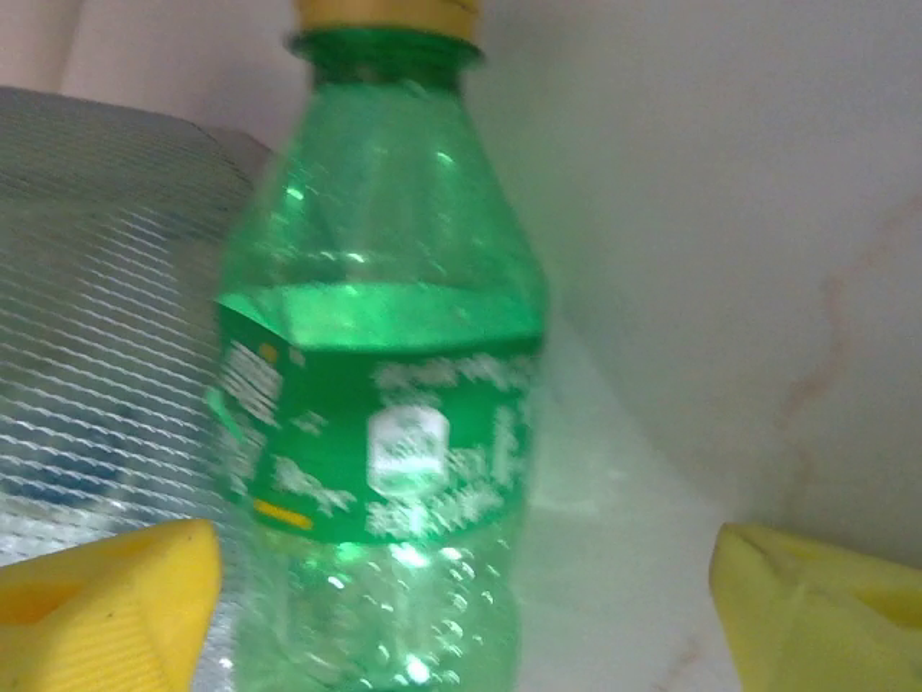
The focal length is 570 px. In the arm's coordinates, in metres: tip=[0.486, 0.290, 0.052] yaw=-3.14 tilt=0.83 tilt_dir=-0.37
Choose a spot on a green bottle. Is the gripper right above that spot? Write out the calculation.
Green bottle: at (382, 418)
Where the gripper would land: (466, 548)
Gap right in the picture ≈ -0.001 m
Gap up in the picture ≈ 0.026 m
Picture right, in the arm's axes = (cos(yaw), sin(yaw)) = (cos(-3.14), sin(-3.14)) = (-1.000, -0.002)
Picture up, in the arm's axes = (-sin(yaw), cos(yaw)) = (0.002, -1.000)
Move = gap right × picture right + gap up × picture up = -0.001 × (-1.000, -0.002) + 0.026 × (0.002, -1.000) = (0.001, -0.026) m
Goal = tip + move = (0.486, 0.290) + (0.001, -0.026) = (0.487, 0.264) m
Length of the move = √(0.001² + (-0.026)²) = 0.026 m
Lined up (within 0.02 m)? 0.026 ≥ 0.02, so no
